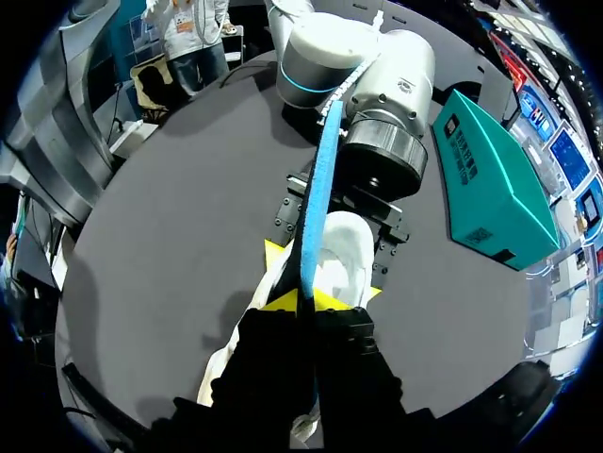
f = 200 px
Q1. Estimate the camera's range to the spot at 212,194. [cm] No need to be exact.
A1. 26

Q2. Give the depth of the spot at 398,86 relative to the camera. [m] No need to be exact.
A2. 0.16

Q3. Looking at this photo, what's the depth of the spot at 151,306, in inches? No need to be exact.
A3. 7

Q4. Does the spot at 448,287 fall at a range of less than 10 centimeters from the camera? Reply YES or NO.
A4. NO

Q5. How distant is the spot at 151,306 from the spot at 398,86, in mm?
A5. 374

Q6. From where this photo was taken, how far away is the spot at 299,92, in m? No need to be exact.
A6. 0.26

